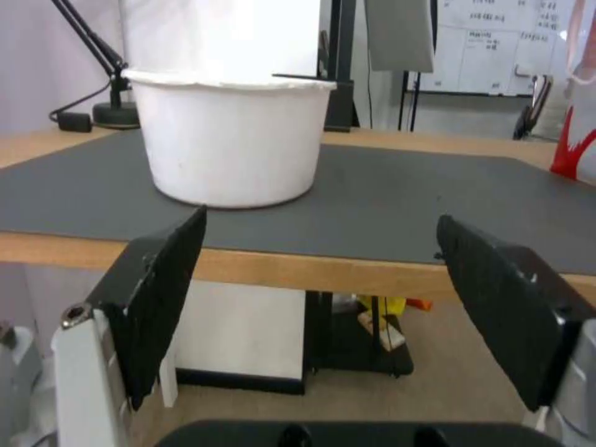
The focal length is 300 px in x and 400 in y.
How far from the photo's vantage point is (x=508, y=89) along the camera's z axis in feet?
8.550

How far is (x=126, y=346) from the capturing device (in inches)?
3.10

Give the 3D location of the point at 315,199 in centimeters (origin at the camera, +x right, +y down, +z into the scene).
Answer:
(2.2, -2.4, 35.8)

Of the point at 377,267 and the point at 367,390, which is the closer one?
the point at 377,267

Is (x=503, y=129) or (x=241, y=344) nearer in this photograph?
(x=241, y=344)

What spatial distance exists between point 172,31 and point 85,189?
617mm

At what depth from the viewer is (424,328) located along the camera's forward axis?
1.495 meters

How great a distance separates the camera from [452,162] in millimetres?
551

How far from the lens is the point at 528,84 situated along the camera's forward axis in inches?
102.12

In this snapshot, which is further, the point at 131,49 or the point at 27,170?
the point at 131,49

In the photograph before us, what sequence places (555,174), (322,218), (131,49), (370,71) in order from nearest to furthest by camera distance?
(322,218), (555,174), (131,49), (370,71)

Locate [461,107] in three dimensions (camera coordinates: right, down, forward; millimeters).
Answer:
(1563, -846, 2846)

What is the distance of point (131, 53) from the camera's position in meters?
0.840

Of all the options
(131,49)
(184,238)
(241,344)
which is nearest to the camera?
(184,238)

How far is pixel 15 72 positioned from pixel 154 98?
2.891 ft

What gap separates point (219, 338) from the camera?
1.107 m

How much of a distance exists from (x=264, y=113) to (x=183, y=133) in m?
0.076

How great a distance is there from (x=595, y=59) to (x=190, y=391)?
1239 millimetres

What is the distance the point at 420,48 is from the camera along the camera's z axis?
1.690m

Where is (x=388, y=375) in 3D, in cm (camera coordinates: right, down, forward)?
(37.7, 46.2, 124.3)

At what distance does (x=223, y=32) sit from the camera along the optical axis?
2.682ft

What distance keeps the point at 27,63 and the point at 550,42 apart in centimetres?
343.9

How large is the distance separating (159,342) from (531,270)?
0.373ft
